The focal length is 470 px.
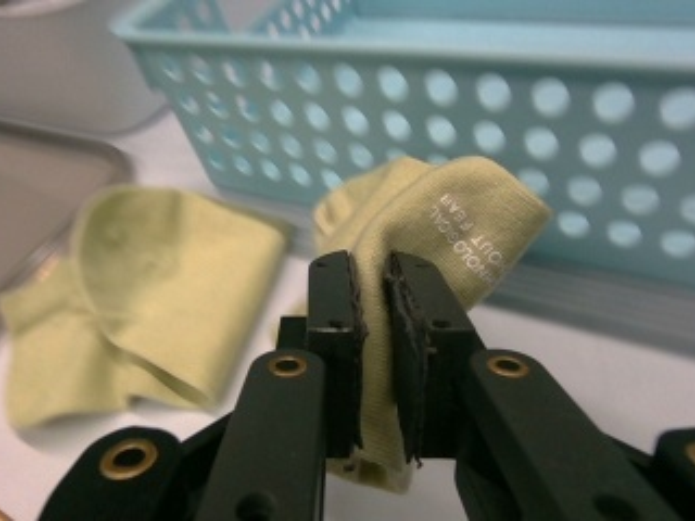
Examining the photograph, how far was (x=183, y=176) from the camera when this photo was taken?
0.809 ft

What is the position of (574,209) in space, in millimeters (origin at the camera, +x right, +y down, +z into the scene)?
(73, -16, 155)

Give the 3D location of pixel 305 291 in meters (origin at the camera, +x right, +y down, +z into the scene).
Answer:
(-0.017, 0.012, 0.186)

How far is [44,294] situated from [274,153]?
0.115m

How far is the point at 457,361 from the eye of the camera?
0.246 feet

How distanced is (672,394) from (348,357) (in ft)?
0.386

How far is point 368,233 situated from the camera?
105 mm

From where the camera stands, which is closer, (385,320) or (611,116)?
(385,320)

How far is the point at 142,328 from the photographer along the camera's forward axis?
173 millimetres

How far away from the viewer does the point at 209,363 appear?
0.161 m

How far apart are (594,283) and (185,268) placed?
6.09 inches

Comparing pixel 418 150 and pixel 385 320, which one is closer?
pixel 385 320

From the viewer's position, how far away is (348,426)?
7.8 centimetres

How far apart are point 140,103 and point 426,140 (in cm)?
19.6

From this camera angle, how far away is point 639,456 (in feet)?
0.203

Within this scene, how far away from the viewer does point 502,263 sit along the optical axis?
112mm

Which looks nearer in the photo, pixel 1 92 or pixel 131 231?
pixel 131 231

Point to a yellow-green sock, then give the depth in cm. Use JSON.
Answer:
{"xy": [431, 222], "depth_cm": 10.4}
